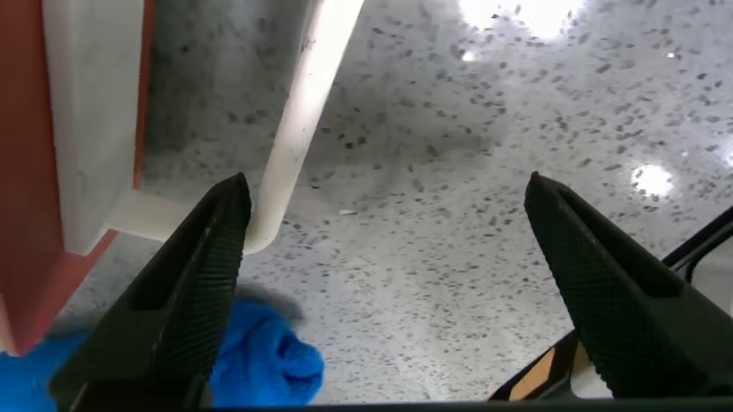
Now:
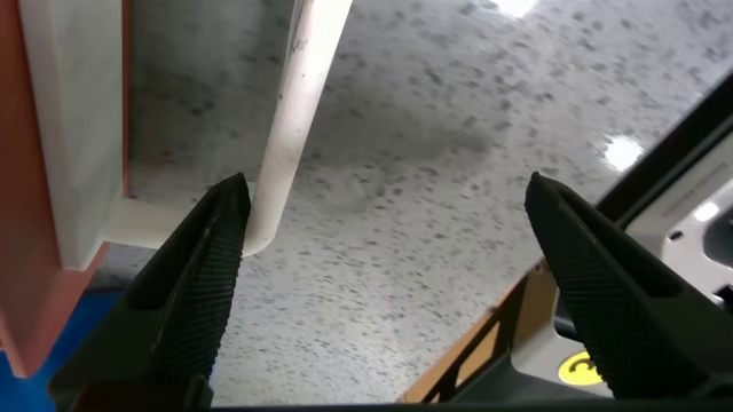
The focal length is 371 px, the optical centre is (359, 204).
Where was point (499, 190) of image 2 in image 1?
hidden
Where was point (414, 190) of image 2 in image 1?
[523, 221]
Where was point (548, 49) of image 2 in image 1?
[668, 103]
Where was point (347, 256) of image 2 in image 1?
[449, 278]
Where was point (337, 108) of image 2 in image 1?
[472, 147]
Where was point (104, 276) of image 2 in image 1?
hidden
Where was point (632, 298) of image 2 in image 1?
on the gripper
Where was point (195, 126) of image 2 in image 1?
[345, 158]
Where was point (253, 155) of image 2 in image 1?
[389, 184]
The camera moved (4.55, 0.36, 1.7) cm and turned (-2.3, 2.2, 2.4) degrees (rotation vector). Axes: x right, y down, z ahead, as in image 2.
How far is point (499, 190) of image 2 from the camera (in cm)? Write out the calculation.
Match in image 1: hidden, so can't triangulate
Depth ≈ 15.7 cm
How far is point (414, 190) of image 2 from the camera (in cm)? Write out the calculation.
Match in image 1: (523, 221)
Lens distortion: small
Without the rotation = (523, 221) rotated by (2.3, -2.2, -2.4) degrees = (506, 199)
Shift in x = 506 - 414 = 92 px
Pixels from centre = 506 - 359 = 147 px
Depth = (focal length · move right - pixels from centre · move ahead) / shift = (371 · 4.55 - 147 · 1.7) / 92 = (1688.05 - 249.9) / 92 = 1438.15 / 92 = 15.6 cm
